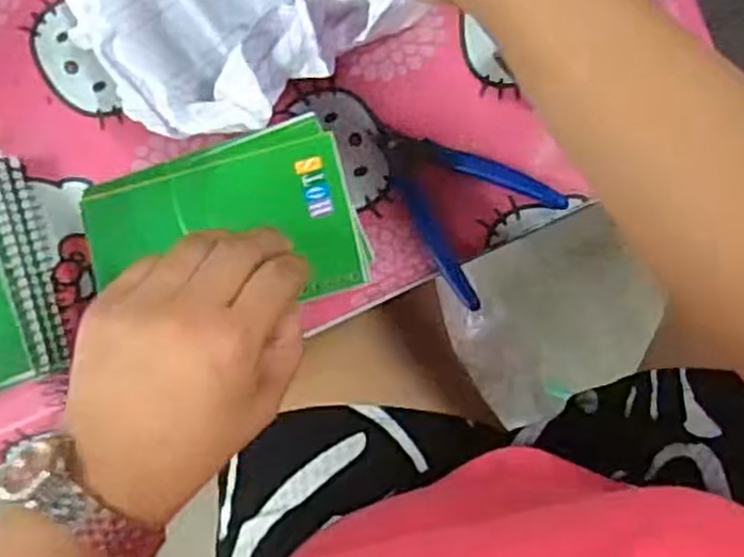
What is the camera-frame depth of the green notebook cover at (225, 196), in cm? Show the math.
Edges: (94, 277), (351, 198)
Real size across the view ~ 13.7 cm
Apparent size = sqrt((351 - 94)**2 + (277 - 198)**2) = 269 px
Focal length ~ 810 px
Distance from the camera = focal length * real size / apparent size = 810 * 13.7 / 269 = 41.3 cm
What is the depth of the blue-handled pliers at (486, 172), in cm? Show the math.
Edges: (385, 134), (477, 311)
Real size across the view ~ 11.9 cm
Apparent size = sqrt((477 - 385)**2 + (311 - 134)**2) = 199 px
Distance from the camera = focal length * real size / apparent size = 810 * 11.9 / 199 = 48.4 cm
